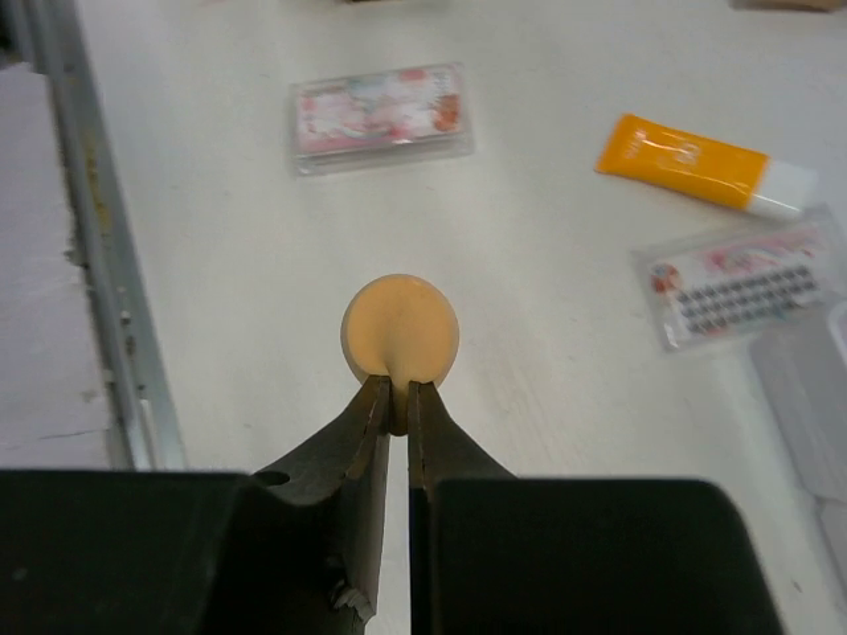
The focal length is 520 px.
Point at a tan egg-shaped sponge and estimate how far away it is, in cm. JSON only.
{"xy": [400, 330], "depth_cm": 13.8}
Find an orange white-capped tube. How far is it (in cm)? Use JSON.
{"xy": [695, 164], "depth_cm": 30.8}
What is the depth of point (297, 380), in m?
0.316
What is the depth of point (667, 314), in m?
0.309
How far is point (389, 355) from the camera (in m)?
0.137
